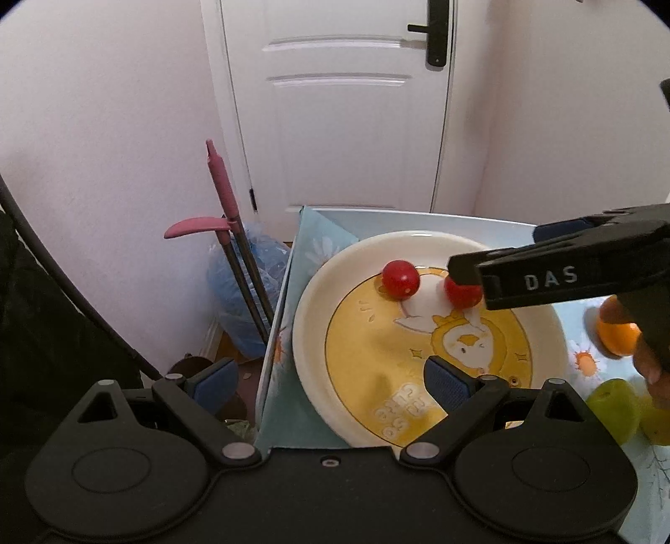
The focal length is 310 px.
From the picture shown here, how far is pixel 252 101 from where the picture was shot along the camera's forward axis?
3.152 ft

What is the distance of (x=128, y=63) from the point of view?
46.3 centimetres

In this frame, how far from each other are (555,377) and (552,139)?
746mm

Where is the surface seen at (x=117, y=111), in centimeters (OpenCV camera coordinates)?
(-47.6, -39.7, 48.7)

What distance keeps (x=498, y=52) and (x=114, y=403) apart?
123.6 cm

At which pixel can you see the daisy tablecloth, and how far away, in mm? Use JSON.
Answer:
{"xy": [312, 247], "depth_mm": 255}

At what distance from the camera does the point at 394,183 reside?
119.2cm

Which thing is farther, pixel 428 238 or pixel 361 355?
pixel 428 238

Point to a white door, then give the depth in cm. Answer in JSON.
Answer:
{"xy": [339, 105], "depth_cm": 96.4}

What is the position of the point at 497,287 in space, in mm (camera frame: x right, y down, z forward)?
(71, -1, 122)

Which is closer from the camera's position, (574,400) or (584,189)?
(574,400)

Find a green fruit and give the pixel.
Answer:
[614,408]

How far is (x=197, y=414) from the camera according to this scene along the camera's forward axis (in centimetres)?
7.4

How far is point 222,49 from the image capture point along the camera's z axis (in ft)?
2.597

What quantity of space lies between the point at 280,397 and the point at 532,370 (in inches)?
7.28

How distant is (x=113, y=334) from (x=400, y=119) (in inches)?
42.19

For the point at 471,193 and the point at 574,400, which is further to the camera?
the point at 471,193

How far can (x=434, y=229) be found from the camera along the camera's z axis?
28.5cm

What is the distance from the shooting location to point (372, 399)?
0.650 ft

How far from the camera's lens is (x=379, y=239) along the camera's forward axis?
263mm

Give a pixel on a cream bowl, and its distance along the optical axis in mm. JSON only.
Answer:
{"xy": [318, 293], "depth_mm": 232}
